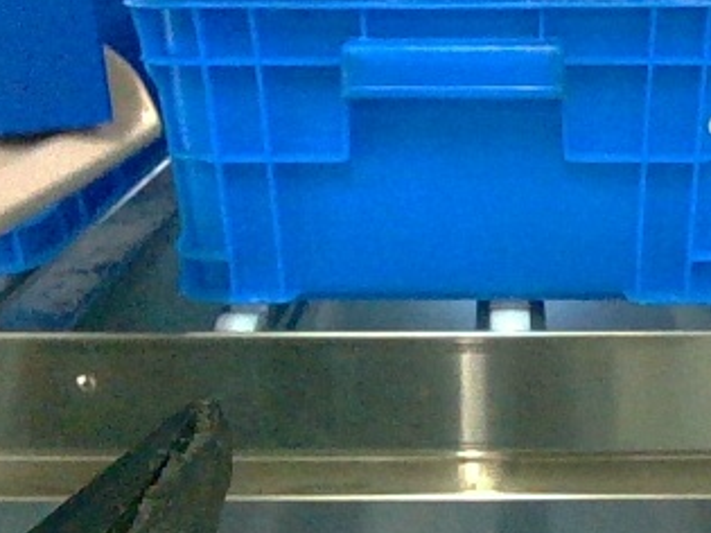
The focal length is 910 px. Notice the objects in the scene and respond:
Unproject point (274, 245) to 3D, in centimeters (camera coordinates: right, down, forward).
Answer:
(-4.1, -1.2, 49.5)

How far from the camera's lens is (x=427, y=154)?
461mm

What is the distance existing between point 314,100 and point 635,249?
0.601ft

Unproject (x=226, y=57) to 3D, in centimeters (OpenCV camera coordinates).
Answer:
(-6.1, -10.1, 45.0)

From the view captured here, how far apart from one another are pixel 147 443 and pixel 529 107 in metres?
0.373

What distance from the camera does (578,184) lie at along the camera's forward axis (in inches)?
17.93

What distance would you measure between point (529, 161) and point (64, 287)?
249mm

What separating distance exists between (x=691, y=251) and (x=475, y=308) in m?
0.126

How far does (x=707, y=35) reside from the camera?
1.334 feet

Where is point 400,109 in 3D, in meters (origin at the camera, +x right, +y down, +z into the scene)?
(0.023, -0.078, 0.450)

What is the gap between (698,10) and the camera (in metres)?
0.405

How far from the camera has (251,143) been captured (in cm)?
47.0

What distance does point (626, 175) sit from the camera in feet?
1.470

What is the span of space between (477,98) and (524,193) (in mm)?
64

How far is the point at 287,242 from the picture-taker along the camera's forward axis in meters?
0.496

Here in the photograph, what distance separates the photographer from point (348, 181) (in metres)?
0.474

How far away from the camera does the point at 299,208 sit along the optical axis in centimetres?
48.6
